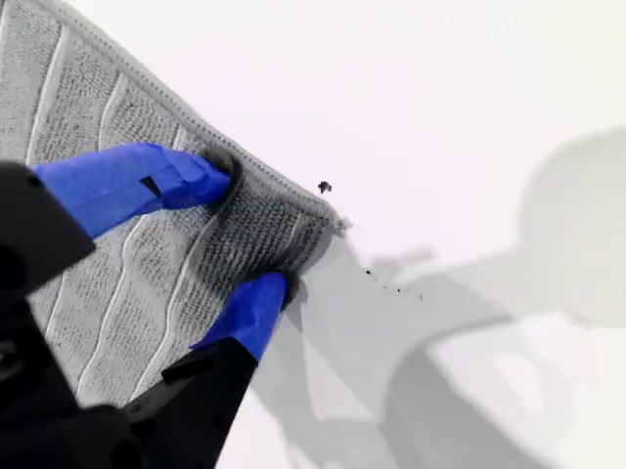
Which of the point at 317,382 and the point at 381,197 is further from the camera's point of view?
the point at 317,382

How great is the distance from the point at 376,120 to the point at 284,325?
0.079m

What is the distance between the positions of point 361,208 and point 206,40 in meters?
0.070

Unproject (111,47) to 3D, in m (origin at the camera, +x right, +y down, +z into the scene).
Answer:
(-0.067, -0.061, 0.144)

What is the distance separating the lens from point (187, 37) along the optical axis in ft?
0.451

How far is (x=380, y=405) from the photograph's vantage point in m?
0.156

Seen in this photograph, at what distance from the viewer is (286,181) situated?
13.4 centimetres

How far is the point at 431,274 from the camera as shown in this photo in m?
0.134

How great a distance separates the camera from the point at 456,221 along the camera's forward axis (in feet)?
0.416

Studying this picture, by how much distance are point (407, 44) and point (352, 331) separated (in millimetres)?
91

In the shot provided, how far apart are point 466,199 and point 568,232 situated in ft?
0.089

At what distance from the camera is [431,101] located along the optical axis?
119mm

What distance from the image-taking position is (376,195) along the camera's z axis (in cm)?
13.2

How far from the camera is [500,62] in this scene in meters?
0.111

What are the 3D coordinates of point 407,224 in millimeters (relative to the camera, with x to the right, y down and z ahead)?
(27, -3, 132)

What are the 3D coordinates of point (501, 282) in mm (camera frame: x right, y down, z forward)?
(53, 14, 127)

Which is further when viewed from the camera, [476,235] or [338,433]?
[338,433]

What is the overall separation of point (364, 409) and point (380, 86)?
4.35 inches

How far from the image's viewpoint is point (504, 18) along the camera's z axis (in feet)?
0.351

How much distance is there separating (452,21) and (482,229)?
5.5 cm

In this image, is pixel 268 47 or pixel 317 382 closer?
pixel 268 47
